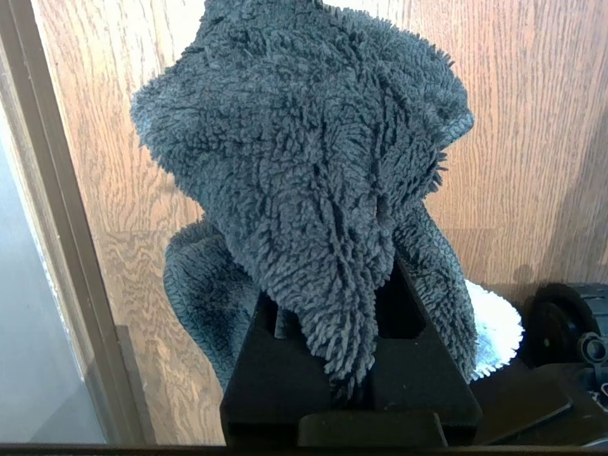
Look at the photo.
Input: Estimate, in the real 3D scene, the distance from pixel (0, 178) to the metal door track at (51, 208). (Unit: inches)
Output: 2.4
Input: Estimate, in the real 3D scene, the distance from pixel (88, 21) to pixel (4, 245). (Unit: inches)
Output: 9.1
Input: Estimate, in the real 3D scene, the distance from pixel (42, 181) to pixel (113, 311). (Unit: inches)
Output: 8.5
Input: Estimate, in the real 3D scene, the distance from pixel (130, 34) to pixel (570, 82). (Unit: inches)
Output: 18.0
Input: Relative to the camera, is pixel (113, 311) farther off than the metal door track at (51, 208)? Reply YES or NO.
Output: YES.
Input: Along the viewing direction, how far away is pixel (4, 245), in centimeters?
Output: 38.0
